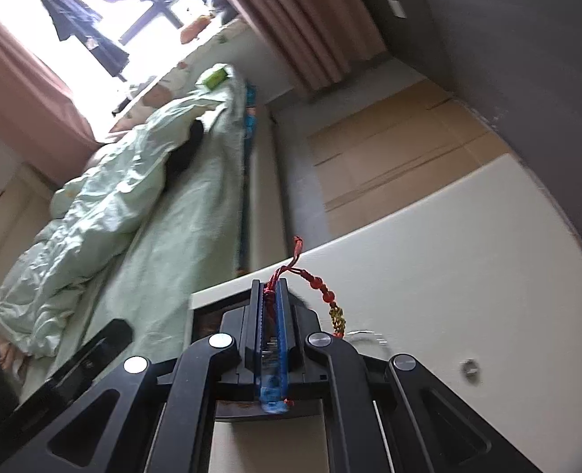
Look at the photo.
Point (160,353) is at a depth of 34.6 cm.
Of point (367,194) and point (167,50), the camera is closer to point (367,194).
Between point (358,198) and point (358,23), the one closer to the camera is point (358,198).
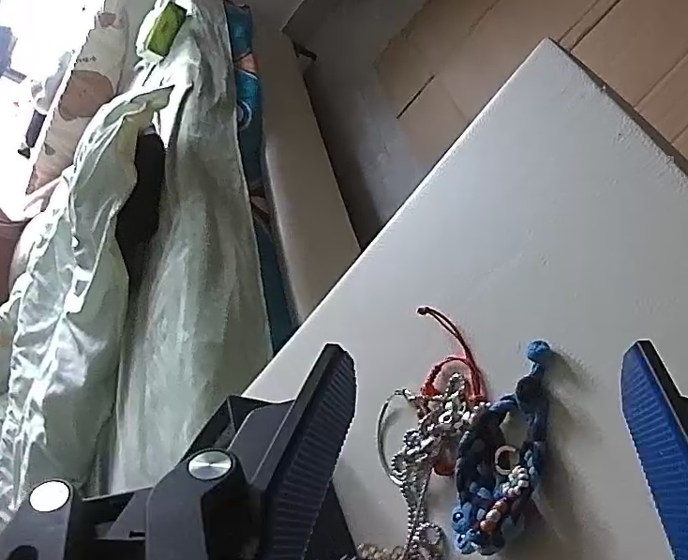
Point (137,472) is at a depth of 67.3 cm.
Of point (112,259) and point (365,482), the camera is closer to point (365,482).
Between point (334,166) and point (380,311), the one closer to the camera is point (380,311).
